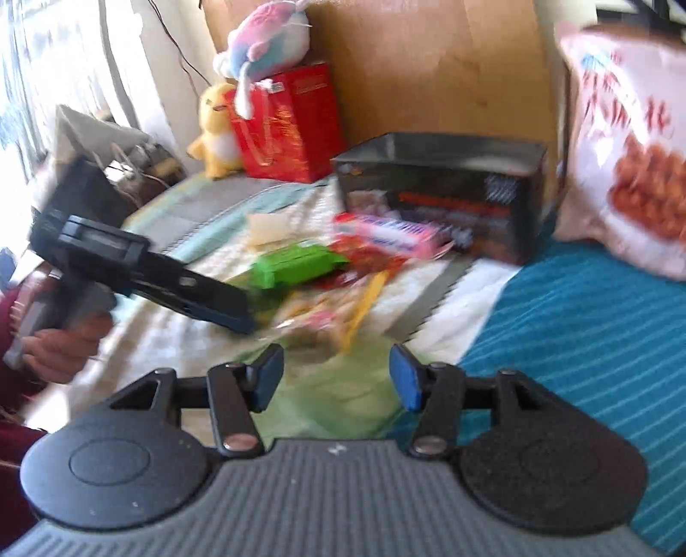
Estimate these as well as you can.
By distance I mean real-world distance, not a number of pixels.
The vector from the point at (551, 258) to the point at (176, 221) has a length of 552 millimetres.
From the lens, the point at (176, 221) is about 514 millimetres away.
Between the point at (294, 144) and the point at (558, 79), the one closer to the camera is the point at (558, 79).
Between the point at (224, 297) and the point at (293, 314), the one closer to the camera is the point at (224, 297).
